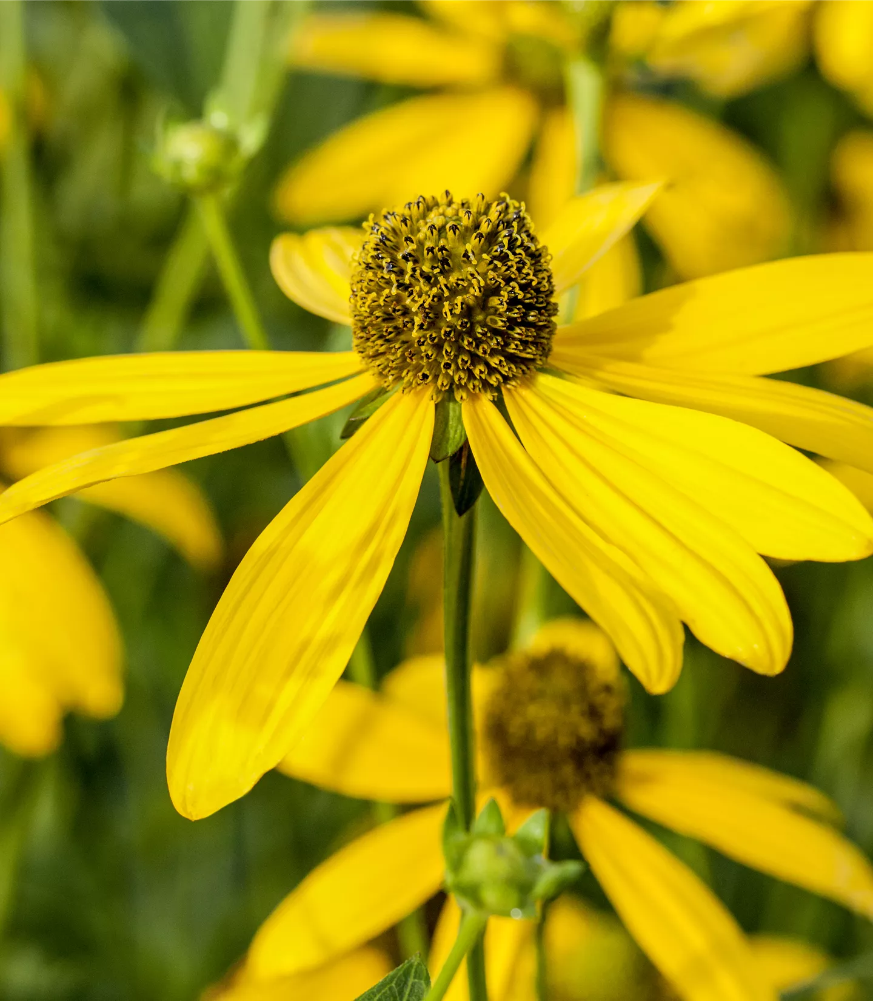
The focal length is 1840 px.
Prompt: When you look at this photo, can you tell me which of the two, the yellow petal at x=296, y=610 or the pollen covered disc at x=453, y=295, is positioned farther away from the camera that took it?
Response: the pollen covered disc

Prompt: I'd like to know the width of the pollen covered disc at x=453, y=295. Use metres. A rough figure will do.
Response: 0.02 metres

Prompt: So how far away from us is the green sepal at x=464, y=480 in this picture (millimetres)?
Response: 158 millimetres

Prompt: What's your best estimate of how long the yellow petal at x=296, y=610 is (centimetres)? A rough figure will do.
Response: 4 centimetres

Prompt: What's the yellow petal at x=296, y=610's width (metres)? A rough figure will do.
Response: 0.01 metres

